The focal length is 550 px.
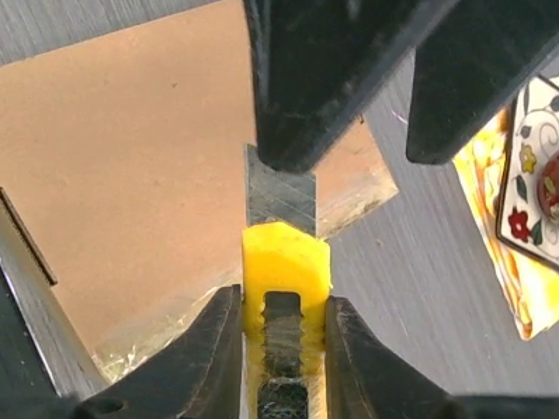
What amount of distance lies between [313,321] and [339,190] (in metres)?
0.27

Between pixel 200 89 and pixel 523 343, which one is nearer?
pixel 200 89

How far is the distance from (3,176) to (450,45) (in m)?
0.24

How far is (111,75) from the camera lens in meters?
0.34

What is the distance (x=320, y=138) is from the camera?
0.376 ft

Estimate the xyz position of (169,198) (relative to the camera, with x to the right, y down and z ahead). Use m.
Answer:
(-0.068, -0.006, 0.343)

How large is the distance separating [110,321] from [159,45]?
0.17 meters

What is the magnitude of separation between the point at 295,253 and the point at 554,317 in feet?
1.78

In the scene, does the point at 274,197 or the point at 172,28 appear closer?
the point at 274,197

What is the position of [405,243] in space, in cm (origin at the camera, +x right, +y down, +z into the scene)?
(11.8, 3.3, 51.3)

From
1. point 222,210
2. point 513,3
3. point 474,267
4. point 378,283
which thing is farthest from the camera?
point 474,267

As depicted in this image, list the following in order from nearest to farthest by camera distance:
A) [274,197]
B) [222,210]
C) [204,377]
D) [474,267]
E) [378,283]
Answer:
[204,377], [274,197], [222,210], [378,283], [474,267]

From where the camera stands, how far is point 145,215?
333 mm

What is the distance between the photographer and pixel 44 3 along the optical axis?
39.0 centimetres

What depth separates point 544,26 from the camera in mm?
164

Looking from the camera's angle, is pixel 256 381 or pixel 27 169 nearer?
pixel 256 381

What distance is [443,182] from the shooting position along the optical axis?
553 mm

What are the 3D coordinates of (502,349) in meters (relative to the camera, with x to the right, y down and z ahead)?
(0.230, 0.145, 0.555)

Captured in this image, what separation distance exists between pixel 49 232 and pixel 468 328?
404 mm

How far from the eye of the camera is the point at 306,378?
14.1 centimetres

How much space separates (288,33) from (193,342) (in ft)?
0.20

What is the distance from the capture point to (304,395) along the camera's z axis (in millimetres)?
141

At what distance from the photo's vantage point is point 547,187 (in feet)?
1.88
